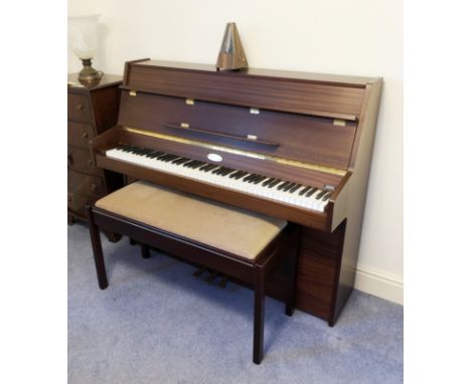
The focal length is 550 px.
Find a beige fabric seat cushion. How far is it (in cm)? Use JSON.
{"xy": [194, 217], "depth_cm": 257.9}
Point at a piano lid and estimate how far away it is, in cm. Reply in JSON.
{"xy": [252, 87], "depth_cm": 262.0}
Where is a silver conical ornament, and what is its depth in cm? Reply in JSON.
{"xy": [231, 50], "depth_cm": 272.5}
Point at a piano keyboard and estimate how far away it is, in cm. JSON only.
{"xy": [224, 177], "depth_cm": 256.2}
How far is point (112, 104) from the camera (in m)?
3.204
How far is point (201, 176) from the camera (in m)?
2.593
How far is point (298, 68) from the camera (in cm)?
274.1
